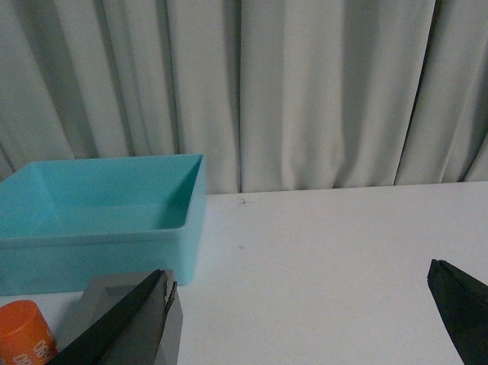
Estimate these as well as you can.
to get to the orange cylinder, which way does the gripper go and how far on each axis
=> Shift 23.5 cm left, 21.0 cm down and 12.4 cm forward.
